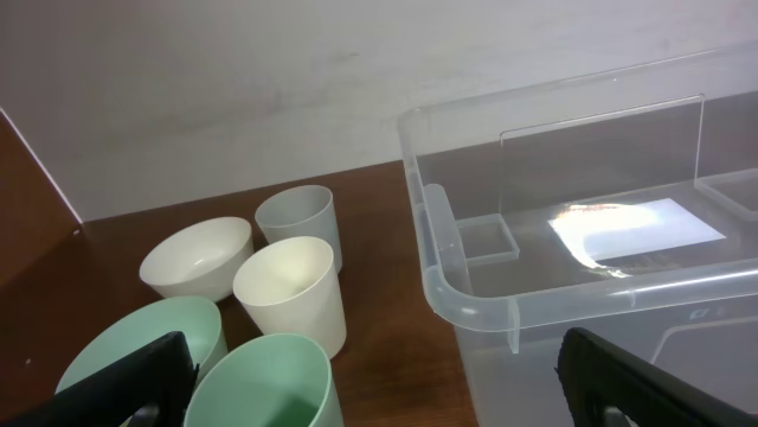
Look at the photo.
Question: Which one's nearer to the gripper jaws — the teal cup seen at column 267, row 389 or the white bowl seen at column 191, row 266?
Answer: The teal cup

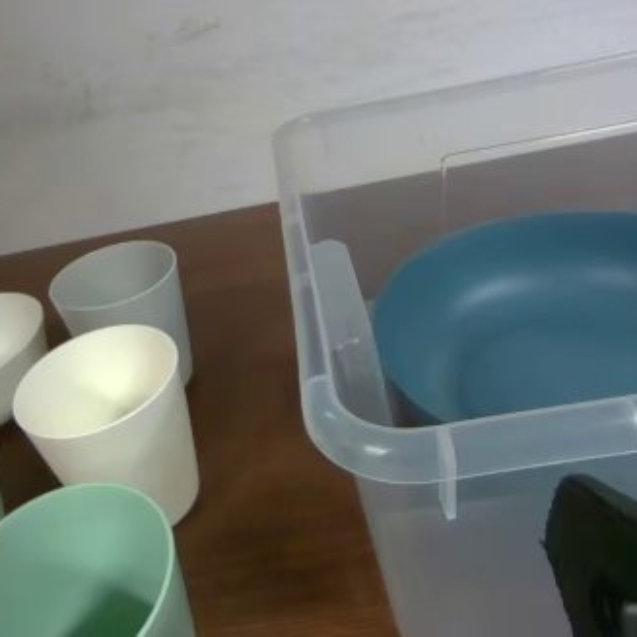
Question: Which one's nearer to the gripper jaws — the teal cup seen at column 68, row 575 or the blue bowl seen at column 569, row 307?
Answer: The teal cup

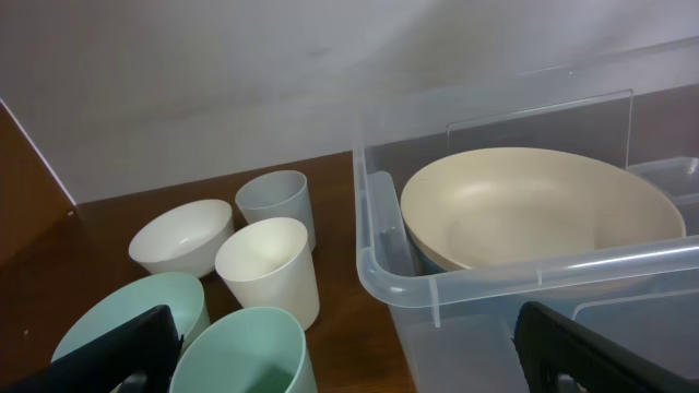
Question: Which one's nearer to the gripper jaws — the teal cup seen at column 248, row 358 or the white bowl seen at column 176, row 245?
Answer: The teal cup

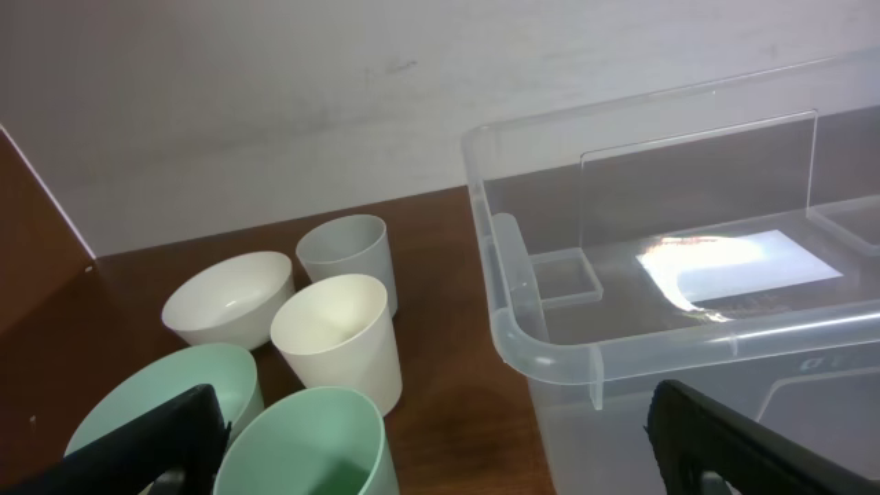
Question: Which one's nearer to the gripper jaws — the white bowl seen at column 222, row 308 or the teal cup seen at column 310, row 451?
Answer: The teal cup

